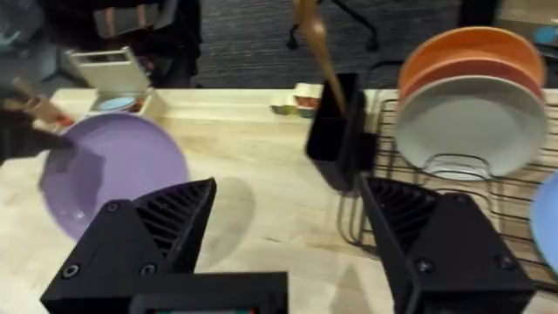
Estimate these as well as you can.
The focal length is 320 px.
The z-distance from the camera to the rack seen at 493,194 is 45 centimeters.
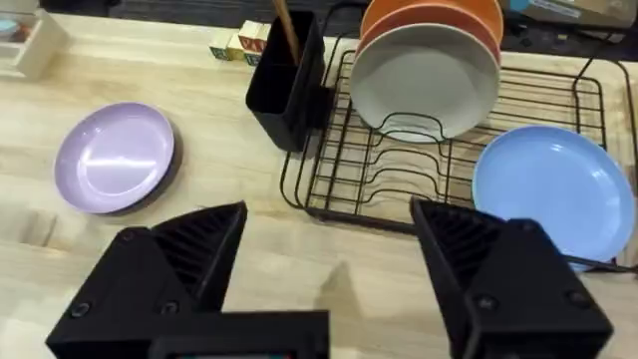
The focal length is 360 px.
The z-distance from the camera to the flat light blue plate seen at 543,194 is 45 centimeters.
